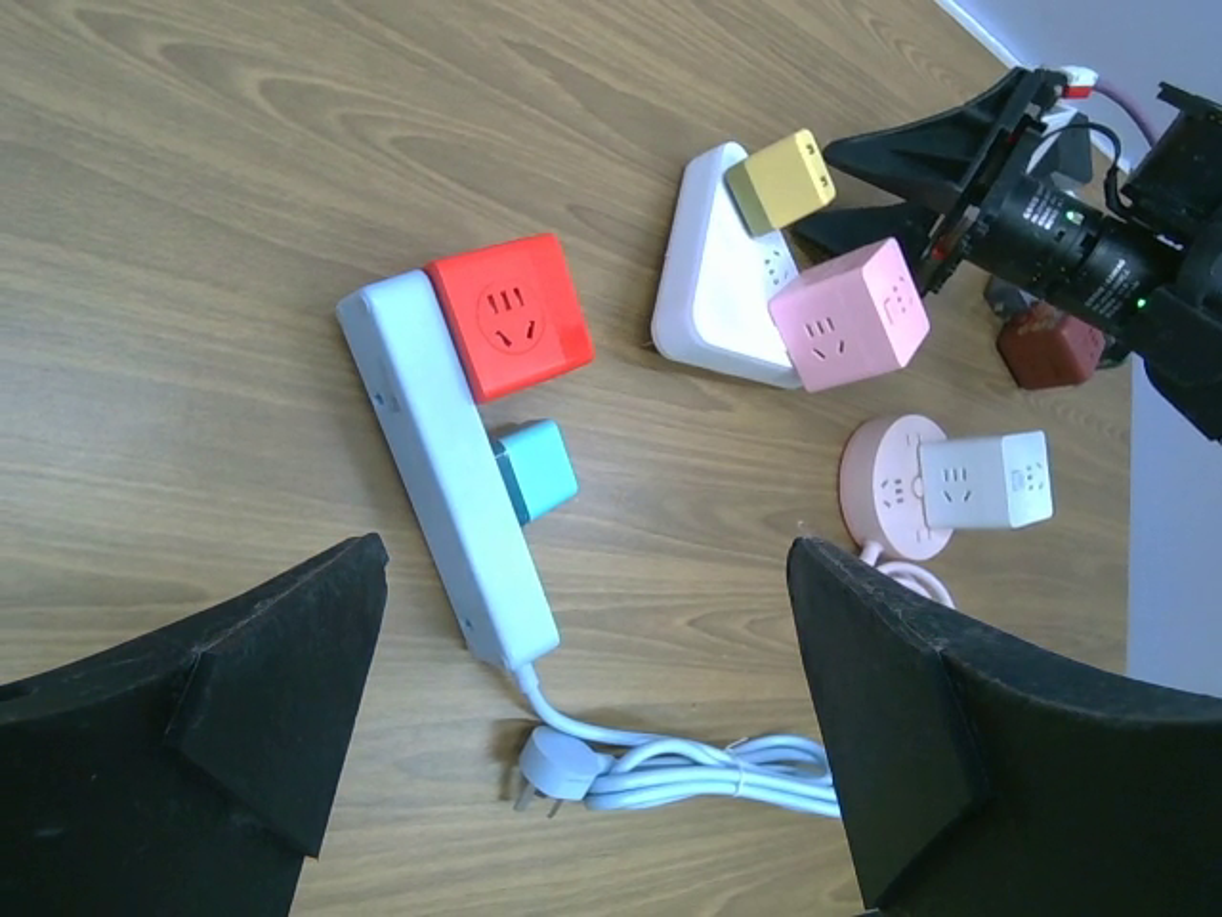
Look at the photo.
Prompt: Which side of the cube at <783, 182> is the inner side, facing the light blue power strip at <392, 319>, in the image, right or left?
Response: left

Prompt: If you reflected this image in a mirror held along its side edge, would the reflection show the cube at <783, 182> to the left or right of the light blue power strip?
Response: left

